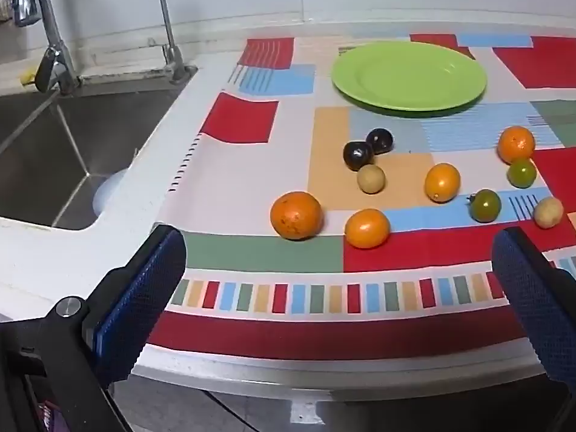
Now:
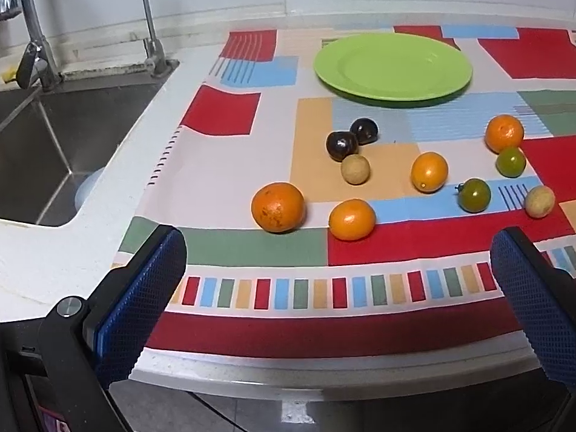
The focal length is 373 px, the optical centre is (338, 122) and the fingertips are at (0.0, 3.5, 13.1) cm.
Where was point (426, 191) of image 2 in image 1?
[439, 201]
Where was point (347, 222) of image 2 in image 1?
[363, 230]
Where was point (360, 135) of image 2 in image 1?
[376, 145]
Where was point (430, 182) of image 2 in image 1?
[443, 192]
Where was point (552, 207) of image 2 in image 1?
[560, 217]
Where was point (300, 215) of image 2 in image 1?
[317, 223]
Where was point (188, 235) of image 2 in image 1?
[196, 239]
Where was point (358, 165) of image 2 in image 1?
[374, 174]
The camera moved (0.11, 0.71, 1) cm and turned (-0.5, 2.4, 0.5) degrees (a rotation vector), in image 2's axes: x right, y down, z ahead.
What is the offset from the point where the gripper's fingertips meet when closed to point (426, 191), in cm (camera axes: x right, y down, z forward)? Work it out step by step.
Match in image 1: (439, 201)
Lens distortion: small
Without the rotation = (439, 201) rotated by (0.5, -2.4, -0.5) degrees = (423, 196)
Parallax in y = 196 − 191 = 5 px, too small to triangulate
Depth by eye ≈ 31.2 cm
Right of the camera ≈ 7.6 cm
Down from the camera ≈ 6.0 cm
Offset = (right, down, depth) − fingertips = (7.6, 6.0, 31.2) − (0.0, 3.5, 13.1) = (7.6, 2.5, 18.1) cm
Between the fingers? no
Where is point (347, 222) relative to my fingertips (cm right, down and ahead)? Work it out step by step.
Match in image 1: (363, 230)
Lens distortion: small
Without the rotation = (363, 230) rotated by (0.5, -2.4, -0.5) degrees = (348, 226)
Parallax in y = 226 − 222 = 4 px, too small to triangulate
Depth by eye ≈ 26.8 cm
Right of the camera = (x − centre x) × depth ÷ focal length = (347 − 338) × 26.8 ÷ 373 = 0.6 cm
Down from the camera = (y − centre y) × depth ÷ focal length = (222 − 122) × 26.8 ÷ 373 = 7.2 cm
Offset = (right, down, depth) − fingertips = (0.6, 7.2, 26.8) − (0.0, 3.5, 13.1) = (0.6, 3.7, 13.7) cm
Between the fingers? no
